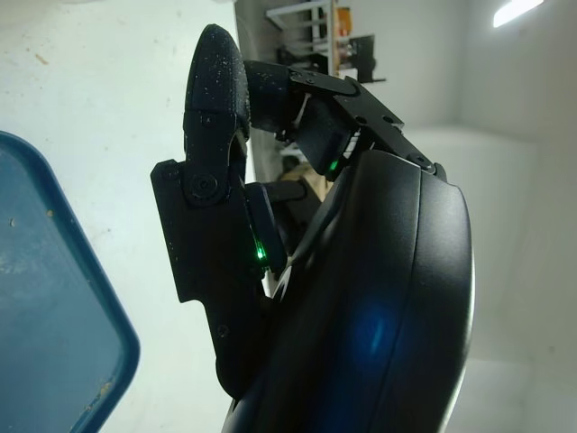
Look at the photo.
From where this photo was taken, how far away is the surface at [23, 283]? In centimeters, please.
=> 18.0
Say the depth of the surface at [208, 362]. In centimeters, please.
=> 41.9
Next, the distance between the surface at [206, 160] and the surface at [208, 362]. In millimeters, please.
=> 436
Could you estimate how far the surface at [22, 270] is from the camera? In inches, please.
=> 7.0
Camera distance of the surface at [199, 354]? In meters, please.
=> 0.395
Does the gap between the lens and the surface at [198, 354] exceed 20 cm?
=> Yep
